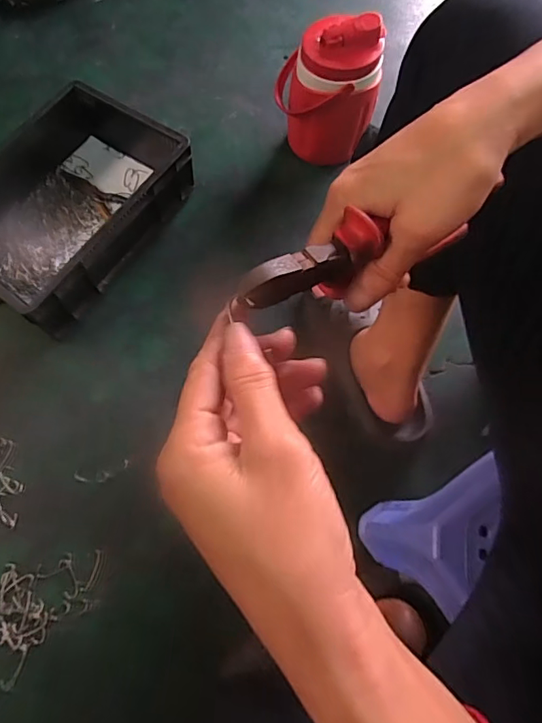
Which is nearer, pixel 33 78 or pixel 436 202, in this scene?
pixel 436 202

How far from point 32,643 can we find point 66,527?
11.1 centimetres

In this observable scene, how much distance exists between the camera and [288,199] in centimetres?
75.3

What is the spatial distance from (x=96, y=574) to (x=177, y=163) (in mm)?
526

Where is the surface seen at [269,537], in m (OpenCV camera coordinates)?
(-0.003, 0.054, 0.176)

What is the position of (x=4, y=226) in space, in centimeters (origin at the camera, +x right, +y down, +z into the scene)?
(-42.4, -21.4, 68.0)

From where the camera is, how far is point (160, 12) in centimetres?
86.3

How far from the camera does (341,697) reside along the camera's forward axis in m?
0.18

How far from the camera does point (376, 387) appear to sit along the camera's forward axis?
0.58 metres

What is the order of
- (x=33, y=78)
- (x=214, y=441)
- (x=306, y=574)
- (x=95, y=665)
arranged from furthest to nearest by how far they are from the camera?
(x=33, y=78)
(x=95, y=665)
(x=214, y=441)
(x=306, y=574)

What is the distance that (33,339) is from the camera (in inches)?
25.27

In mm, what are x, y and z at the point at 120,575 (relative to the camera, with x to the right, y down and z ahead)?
(-176, 229, 584)

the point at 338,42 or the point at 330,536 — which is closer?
the point at 330,536

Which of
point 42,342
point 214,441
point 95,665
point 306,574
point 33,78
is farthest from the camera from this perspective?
point 33,78

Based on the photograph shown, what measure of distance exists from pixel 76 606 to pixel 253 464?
1.630ft

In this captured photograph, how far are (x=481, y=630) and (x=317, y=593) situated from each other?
24.2 cm

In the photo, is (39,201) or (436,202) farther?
(39,201)

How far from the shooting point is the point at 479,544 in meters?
0.49

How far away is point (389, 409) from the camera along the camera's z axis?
590 mm

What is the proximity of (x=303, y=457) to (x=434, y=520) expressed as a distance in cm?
34.6

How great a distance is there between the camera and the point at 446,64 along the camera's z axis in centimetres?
39.5

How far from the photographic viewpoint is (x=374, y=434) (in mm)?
601

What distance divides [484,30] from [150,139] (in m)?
0.55
